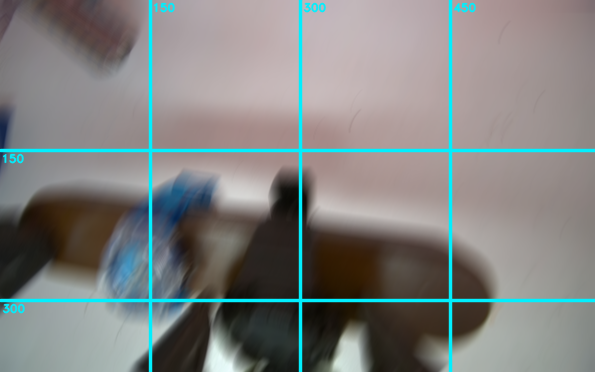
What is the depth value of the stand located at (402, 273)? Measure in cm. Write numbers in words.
Nine centimetres.

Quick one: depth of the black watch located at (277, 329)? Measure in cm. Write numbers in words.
Eight centimetres.

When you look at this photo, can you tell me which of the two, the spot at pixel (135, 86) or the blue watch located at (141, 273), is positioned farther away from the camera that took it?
The spot at pixel (135, 86).

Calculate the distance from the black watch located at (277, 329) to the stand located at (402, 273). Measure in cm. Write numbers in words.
Six centimetres.

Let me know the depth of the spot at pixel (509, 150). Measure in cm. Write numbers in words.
Twenty-five centimetres.

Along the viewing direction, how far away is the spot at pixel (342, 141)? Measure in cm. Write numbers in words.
Twenty-seven centimetres.

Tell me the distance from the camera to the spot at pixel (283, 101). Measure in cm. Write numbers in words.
Twenty-nine centimetres.

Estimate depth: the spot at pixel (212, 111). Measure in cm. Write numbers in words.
Thirty centimetres.

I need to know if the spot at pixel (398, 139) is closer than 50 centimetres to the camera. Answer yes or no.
Yes.

